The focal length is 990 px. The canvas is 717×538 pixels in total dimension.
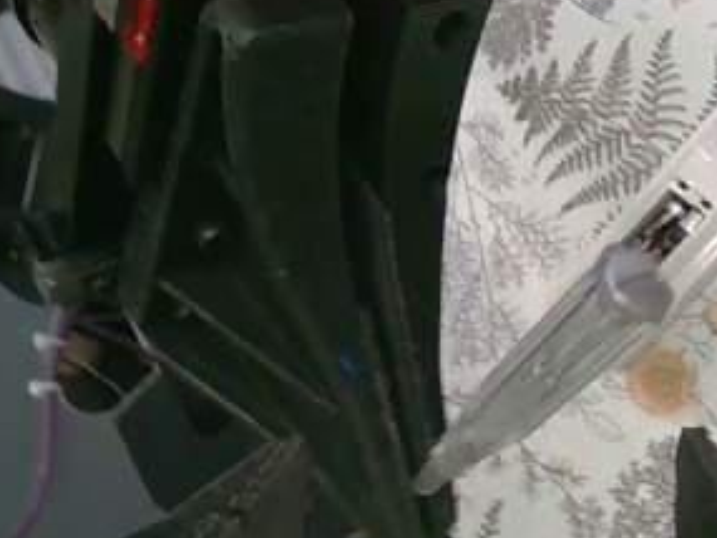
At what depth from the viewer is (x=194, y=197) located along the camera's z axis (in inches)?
7.66

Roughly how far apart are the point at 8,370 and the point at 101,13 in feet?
1.654

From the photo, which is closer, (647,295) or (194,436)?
(647,295)

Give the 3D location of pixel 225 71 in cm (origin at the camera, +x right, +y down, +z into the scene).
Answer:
(-2.0, -3.0, 16.0)

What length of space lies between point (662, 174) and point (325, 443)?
0.252m

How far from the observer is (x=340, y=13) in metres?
0.162

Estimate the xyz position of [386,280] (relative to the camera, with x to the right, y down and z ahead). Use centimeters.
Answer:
(0.6, 0.2, 19.9)

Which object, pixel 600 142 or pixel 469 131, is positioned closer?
pixel 600 142

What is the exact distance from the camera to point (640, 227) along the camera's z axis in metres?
0.402

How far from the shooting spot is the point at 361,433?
20.2 centimetres

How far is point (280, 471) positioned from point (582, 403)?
0.996 feet

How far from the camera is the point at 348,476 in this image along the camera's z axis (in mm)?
212

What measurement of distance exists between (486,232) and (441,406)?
0.878ft

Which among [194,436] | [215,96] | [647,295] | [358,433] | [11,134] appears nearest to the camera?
[647,295]

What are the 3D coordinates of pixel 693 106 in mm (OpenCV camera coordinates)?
(150, -73, 432)

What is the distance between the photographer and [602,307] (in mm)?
139

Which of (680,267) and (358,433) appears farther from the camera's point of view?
(680,267)

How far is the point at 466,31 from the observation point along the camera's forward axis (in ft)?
0.598

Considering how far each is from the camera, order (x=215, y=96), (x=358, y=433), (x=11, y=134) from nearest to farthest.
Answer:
1. (x=215, y=96)
2. (x=358, y=433)
3. (x=11, y=134)

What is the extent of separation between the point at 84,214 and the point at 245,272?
0.034 meters

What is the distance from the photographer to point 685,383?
0.393 meters

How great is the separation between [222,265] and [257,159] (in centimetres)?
4.9

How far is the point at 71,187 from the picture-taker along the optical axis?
0.205 metres
